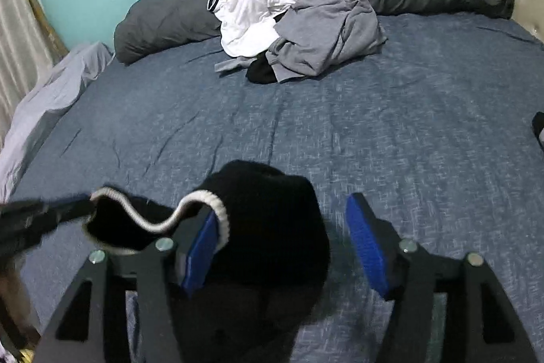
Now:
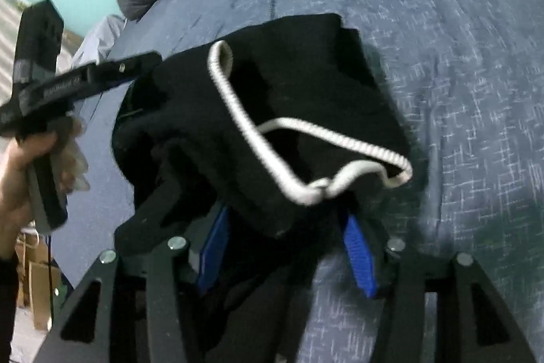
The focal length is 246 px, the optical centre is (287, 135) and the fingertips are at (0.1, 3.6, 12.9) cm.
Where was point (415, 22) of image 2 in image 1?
[380, 200]
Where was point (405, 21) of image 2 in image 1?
[373, 197]
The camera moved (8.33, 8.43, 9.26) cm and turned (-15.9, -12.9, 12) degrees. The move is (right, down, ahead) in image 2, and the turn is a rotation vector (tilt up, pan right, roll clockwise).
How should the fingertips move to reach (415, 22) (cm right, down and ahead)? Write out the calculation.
Match in image 1: (380, 200)
Lens distortion: too large to triangulate
Depth ≈ 20.5 cm
Right of the camera ≈ 13.1 cm
Down from the camera ≈ -11.5 cm
From the fingertips = (right, down, depth) − fingertips = (13.1, -11.5, 20.5) − (0.1, 3.6, 12.9) = (13.0, -15.1, 7.6) cm
If I closed now, would that point be between the fingertips? no
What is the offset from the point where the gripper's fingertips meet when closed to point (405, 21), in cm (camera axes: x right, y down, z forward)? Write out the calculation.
Match in image 1: (373, 197)
Lens distortion: too large to triangulate
Depth ≈ 21.2 cm
Right of the camera ≈ 12.2 cm
Down from the camera ≈ -11.7 cm
From the fingertips = (right, down, depth) − fingertips = (12.2, -11.7, 21.2) − (0.1, 3.6, 12.9) = (12.1, -15.3, 8.3) cm
If I closed now, would that point be between the fingertips? no
